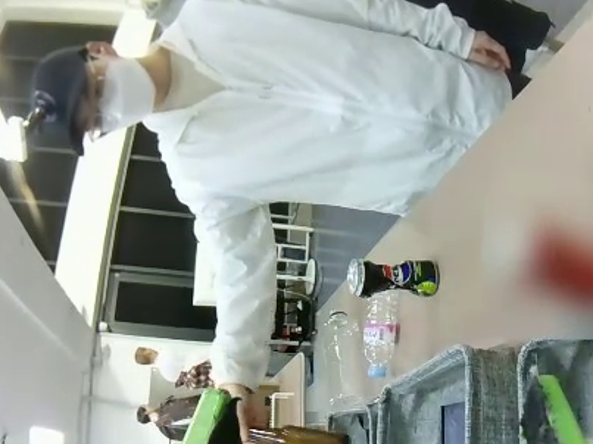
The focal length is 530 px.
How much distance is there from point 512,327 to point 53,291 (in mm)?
4515

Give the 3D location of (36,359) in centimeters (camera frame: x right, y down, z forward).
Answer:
(-209.5, 104.4, 381.3)

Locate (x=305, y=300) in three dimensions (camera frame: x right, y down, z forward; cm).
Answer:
(7.8, 74.8, 505.8)

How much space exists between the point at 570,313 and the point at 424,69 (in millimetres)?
596

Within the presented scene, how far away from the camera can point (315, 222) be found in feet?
18.47

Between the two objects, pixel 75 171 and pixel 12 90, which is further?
pixel 75 171

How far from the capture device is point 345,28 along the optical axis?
0.92 m

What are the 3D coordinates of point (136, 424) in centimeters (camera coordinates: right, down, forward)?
(-174.0, 208.9, 520.5)

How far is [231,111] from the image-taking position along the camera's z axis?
0.95m

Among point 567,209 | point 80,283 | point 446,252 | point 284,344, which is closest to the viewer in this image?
point 567,209

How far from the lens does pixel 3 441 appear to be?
2.96 metres

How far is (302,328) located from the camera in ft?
15.60

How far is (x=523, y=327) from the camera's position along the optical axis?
0.54 meters

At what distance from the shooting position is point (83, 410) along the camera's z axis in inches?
198.42

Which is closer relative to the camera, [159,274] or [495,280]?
[495,280]

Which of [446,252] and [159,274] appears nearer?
[446,252]

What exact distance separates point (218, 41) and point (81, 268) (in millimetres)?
5427

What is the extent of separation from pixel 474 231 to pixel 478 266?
5.1 centimetres

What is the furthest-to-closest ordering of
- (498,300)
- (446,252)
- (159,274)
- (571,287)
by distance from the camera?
(159,274) > (446,252) > (498,300) > (571,287)

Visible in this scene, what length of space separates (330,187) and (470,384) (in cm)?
63.6

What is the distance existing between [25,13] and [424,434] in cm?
629.4

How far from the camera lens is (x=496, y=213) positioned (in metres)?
0.63

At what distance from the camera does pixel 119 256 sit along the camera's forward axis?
6.28 metres
